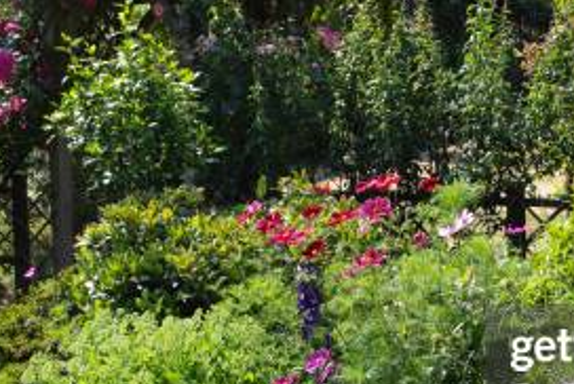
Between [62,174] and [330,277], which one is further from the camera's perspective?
[62,174]

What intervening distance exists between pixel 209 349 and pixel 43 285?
2227 mm

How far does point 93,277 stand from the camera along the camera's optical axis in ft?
17.9

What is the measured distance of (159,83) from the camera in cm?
623

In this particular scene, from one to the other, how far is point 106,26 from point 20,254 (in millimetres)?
1543

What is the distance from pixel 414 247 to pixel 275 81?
101 inches

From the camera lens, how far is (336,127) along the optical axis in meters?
6.91

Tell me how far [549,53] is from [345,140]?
1.21m

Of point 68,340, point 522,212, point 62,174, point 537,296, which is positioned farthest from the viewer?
point 62,174

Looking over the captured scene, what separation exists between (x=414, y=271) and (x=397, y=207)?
1831 millimetres

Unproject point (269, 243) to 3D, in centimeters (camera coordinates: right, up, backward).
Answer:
(-7, -21, -513)

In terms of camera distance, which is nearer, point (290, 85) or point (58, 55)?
point (290, 85)

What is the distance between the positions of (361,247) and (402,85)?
2.24 meters

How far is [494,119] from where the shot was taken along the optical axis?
6540mm

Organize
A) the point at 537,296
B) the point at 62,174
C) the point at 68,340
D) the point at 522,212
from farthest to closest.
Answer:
the point at 62,174 > the point at 522,212 > the point at 68,340 > the point at 537,296

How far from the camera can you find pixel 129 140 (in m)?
6.17

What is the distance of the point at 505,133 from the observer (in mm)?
6527

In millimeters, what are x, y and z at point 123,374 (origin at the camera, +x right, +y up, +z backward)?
(-534, -598, -4143)

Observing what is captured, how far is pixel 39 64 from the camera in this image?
8140 mm

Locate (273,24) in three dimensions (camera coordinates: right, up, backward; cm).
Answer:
(-8, 102, -771)

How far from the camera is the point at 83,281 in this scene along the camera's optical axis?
5.53 metres

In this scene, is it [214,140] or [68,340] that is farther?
[214,140]

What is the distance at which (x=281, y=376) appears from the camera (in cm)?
415
